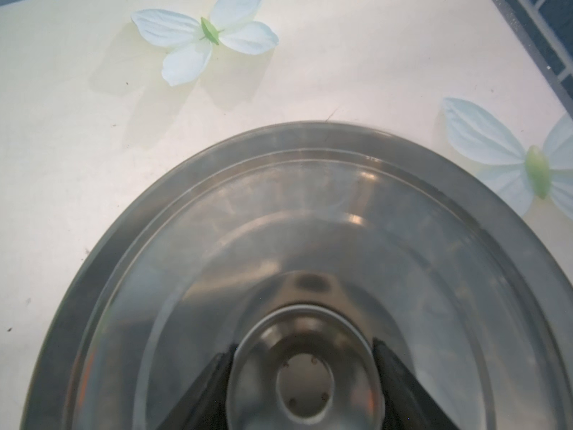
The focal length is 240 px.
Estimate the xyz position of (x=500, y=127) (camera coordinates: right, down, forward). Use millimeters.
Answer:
(134, -51, 146)

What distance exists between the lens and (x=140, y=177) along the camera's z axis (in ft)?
0.533

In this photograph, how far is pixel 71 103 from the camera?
19.0 cm

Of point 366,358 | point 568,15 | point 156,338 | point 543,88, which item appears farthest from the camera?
point 568,15

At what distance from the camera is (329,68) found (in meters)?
0.174

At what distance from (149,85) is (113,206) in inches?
3.53

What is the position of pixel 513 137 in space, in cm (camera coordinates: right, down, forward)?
(13.9, -4.4, 14.3)

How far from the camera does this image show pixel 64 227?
0.158 metres

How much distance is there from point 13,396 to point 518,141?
1.023ft

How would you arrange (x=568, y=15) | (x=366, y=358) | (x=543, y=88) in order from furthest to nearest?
(x=568, y=15)
(x=543, y=88)
(x=366, y=358)

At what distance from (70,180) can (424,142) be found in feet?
0.758

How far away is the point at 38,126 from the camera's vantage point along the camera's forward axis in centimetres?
18.7

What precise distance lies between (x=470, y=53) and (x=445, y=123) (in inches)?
2.35

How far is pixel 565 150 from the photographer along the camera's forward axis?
13.7cm

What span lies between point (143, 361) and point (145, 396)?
1.4 cm

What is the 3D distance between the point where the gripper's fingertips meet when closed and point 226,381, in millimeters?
29

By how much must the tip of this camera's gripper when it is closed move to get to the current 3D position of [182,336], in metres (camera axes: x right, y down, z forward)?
(-0.057, 0.004, 0.029)

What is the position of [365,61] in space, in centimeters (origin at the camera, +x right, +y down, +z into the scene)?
(5.7, -10.1, 17.3)

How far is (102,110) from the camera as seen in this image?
18.5 centimetres

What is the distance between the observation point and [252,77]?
0.179 metres

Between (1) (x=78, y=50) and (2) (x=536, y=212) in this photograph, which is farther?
(1) (x=78, y=50)

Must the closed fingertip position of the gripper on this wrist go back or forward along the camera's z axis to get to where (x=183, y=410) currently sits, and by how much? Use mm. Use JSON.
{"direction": "back", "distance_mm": 29}

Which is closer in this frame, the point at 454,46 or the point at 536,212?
the point at 536,212

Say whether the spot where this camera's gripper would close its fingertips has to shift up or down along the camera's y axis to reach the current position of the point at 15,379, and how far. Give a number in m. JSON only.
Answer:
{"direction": "down", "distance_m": 0.028}

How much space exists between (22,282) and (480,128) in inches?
11.48

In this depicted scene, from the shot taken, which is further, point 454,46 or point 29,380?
point 454,46

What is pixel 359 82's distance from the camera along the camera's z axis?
0.168m
